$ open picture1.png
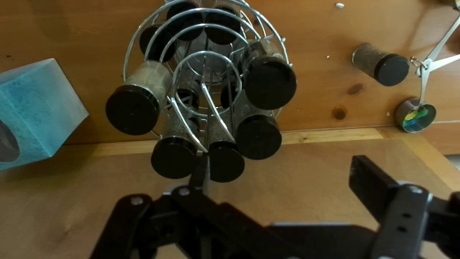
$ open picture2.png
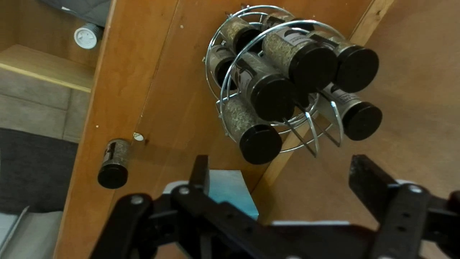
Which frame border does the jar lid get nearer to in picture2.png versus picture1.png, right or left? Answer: right
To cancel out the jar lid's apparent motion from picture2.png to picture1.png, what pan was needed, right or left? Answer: left
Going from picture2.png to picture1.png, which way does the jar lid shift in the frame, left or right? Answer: left
